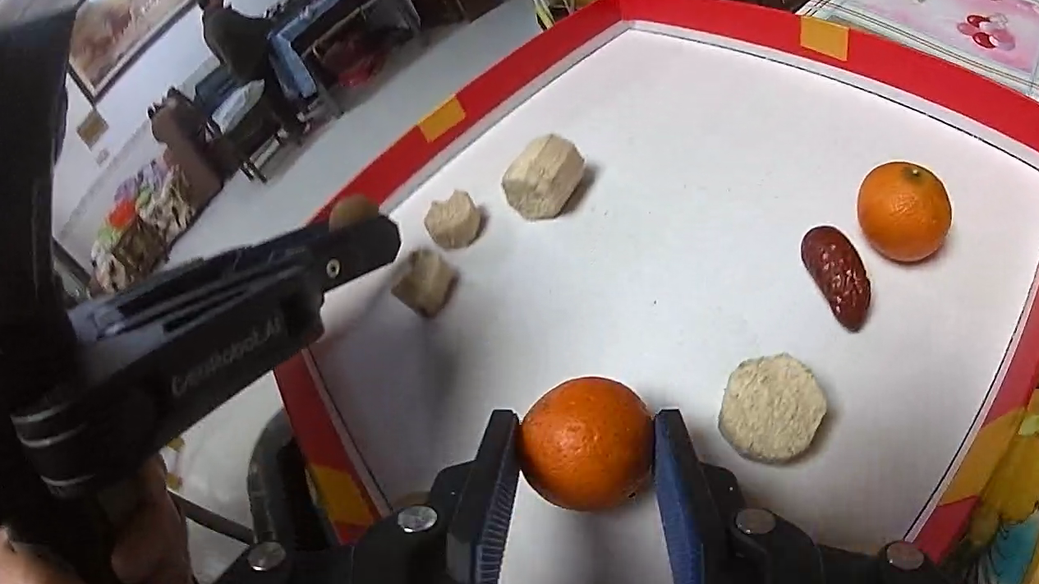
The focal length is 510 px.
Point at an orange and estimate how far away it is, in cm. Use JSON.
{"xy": [586, 438], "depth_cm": 10.6}
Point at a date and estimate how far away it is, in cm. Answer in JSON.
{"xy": [832, 259], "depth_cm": 13.3}
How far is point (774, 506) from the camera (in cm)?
11.5
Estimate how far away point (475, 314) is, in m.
0.184
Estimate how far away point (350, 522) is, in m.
0.127
